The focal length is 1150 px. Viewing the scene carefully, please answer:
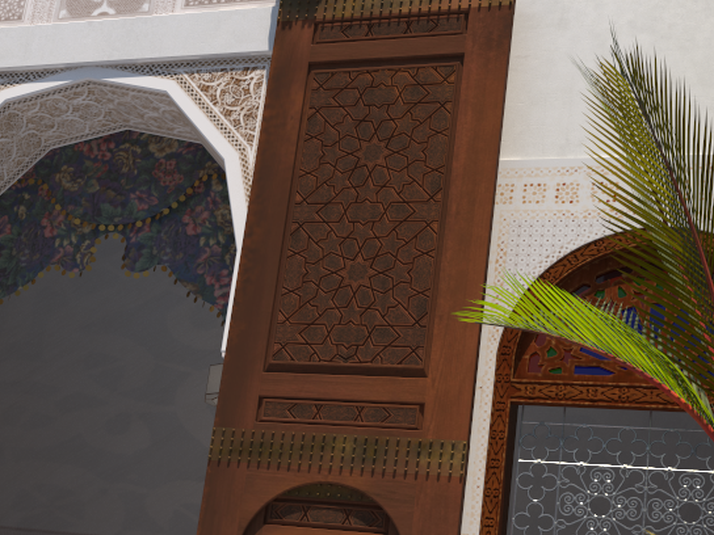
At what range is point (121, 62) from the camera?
10.2ft

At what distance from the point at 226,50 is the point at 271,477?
1.16m

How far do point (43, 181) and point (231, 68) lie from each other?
0.75 metres

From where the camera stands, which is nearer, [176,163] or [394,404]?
[394,404]

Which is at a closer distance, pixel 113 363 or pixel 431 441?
pixel 431 441

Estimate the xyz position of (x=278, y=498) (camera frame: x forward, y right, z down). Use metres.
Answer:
(2.47, -0.17, 0.50)

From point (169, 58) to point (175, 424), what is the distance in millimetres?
2502

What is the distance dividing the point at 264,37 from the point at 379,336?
2.98ft

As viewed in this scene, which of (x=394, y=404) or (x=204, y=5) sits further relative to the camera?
(x=204, y=5)

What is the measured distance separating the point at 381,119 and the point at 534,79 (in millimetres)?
363

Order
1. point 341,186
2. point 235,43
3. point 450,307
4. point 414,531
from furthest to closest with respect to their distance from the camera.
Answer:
point 235,43
point 341,186
point 450,307
point 414,531

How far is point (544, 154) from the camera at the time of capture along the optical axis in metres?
2.72

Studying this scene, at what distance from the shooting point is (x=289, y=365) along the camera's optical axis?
2.58 meters

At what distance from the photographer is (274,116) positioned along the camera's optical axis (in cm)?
285

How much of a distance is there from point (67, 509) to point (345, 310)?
3.05 m

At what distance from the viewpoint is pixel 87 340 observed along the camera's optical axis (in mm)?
5505

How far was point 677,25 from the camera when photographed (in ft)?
9.09

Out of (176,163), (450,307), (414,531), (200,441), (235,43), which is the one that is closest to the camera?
(414,531)

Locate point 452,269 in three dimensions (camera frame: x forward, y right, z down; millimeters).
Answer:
(2578, 206, 8)

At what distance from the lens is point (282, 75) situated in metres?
2.90

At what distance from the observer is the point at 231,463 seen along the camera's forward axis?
2509 millimetres

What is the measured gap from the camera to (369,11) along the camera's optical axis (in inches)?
115

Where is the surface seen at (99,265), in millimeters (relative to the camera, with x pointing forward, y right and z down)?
(5664, -1274, -14)
